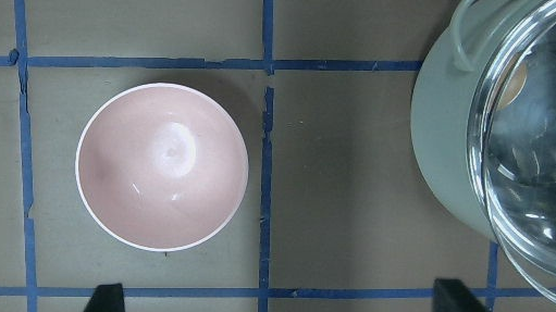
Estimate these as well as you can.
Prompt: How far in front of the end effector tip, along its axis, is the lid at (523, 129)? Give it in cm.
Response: 31.0 centimetres.

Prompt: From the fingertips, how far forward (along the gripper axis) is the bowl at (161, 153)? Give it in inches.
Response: 13.1 inches.

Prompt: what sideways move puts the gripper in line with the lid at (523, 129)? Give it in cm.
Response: Right: 25.6 centimetres.

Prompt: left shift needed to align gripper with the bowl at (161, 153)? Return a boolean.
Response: True

